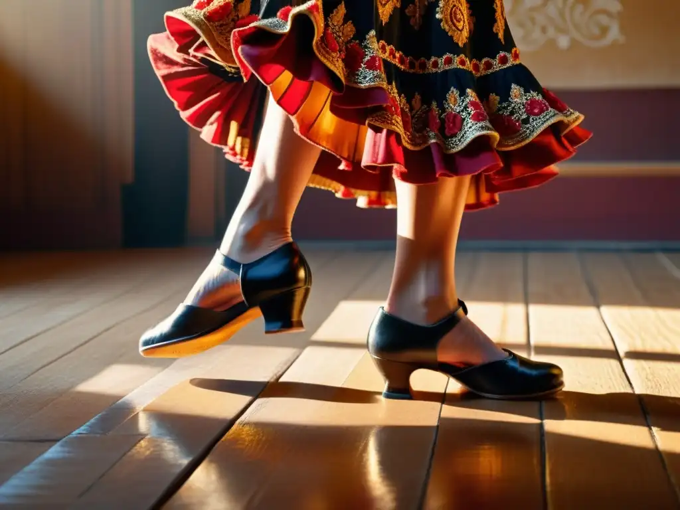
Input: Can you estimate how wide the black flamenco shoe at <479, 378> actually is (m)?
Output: 0.09 m
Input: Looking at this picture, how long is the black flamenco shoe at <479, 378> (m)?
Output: 0.24 m
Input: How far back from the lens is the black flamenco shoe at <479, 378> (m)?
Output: 1.51 m
